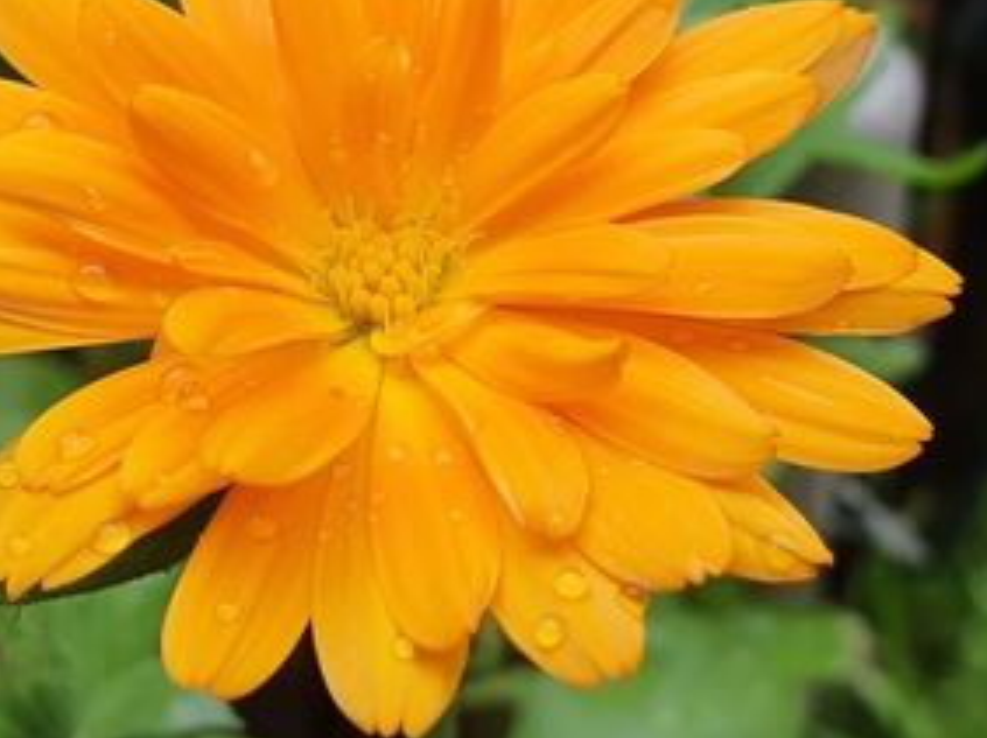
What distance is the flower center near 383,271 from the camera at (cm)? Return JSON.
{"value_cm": 23.3}
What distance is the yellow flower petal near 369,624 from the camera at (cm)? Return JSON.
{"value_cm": 21.2}
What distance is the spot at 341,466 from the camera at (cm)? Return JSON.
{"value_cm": 21.7}
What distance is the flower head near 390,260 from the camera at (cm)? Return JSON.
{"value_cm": 23.4}
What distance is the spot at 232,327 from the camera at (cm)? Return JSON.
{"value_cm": 21.3}
